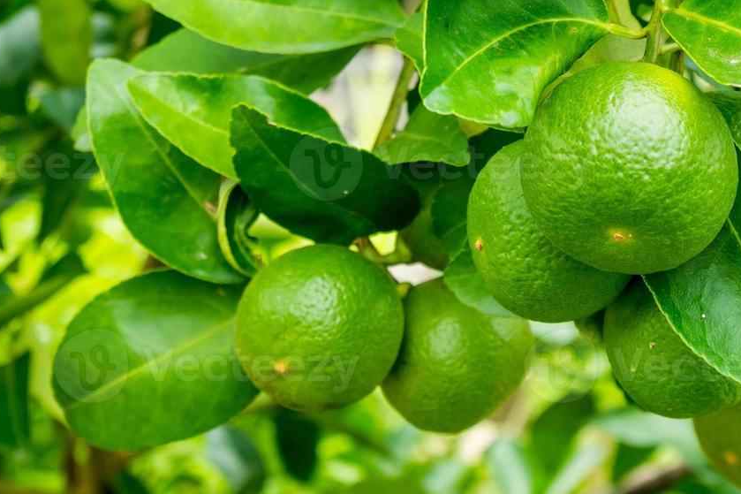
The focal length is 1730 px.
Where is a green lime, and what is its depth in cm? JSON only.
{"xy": [629, 167], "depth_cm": 38.1}
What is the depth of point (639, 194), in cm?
37.9
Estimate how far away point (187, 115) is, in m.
0.466
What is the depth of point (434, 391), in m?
0.467
